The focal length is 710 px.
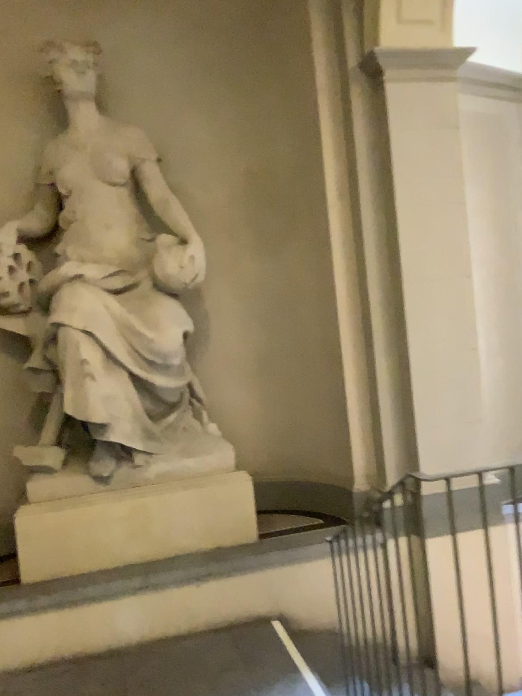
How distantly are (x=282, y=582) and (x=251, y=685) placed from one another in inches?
36.9

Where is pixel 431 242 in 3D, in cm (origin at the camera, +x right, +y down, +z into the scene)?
(117, -72, 484)

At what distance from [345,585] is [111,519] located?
6.99 feet

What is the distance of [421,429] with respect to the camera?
4905 mm

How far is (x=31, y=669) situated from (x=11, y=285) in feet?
7.99

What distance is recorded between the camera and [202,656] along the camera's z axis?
4306mm

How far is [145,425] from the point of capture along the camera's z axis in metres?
4.83

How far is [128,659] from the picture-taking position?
436cm

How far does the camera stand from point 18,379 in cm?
493

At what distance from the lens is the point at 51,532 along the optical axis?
4.56 meters

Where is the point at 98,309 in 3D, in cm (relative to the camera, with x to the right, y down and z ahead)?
(-104, -25, 457)

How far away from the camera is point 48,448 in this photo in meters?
4.72

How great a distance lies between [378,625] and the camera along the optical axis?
8.38ft

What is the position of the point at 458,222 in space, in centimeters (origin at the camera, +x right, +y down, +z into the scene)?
(138, -87, 492)

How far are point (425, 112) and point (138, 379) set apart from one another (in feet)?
8.71

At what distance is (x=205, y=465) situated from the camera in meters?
4.91
